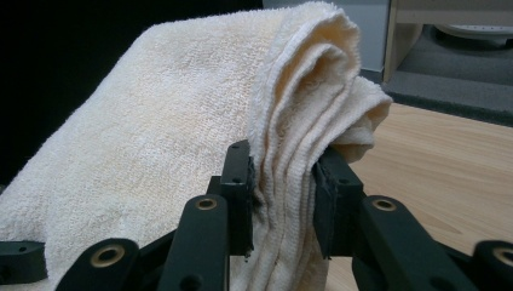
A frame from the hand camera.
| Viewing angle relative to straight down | 48 deg |
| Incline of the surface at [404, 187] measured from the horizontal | 0 deg |
